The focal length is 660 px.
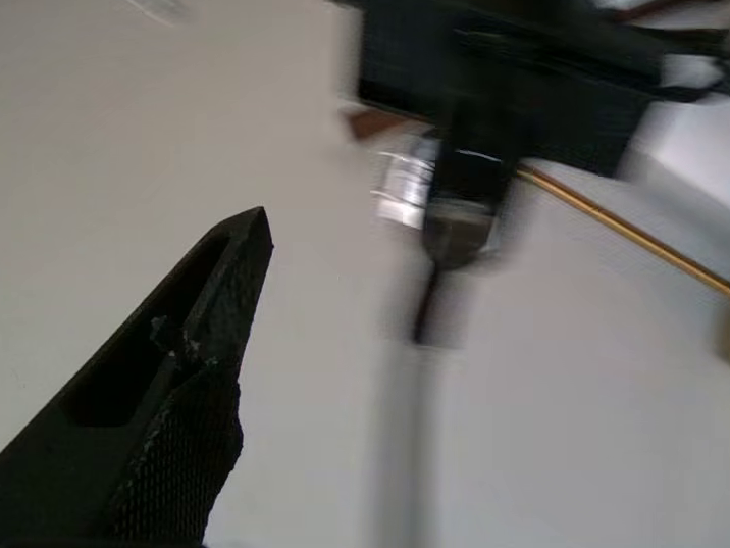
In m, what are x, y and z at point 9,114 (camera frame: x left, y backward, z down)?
(0.263, -0.539, -0.120)

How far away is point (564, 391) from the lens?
0.515 m

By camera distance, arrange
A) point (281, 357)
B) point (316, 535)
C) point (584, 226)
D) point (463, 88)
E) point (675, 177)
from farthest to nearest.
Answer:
point (675, 177)
point (584, 226)
point (281, 357)
point (316, 535)
point (463, 88)

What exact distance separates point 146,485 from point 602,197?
0.679 metres

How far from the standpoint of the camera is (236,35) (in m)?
0.672

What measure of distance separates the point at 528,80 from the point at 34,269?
378mm

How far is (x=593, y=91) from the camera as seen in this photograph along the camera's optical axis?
0.198 m

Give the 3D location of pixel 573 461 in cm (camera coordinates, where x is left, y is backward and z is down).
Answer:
(-15.5, -47.7, 14.0)

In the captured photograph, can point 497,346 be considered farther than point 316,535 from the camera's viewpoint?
Yes

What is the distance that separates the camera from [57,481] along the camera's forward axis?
0.233 feet

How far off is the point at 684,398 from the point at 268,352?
0.352 meters

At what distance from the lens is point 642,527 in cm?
45.6

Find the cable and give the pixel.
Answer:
(422,315)

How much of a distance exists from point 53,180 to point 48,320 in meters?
0.119

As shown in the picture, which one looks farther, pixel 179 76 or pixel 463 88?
pixel 179 76

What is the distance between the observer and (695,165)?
74.0 centimetres

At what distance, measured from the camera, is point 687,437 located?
1.690 feet

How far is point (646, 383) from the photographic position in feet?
1.772
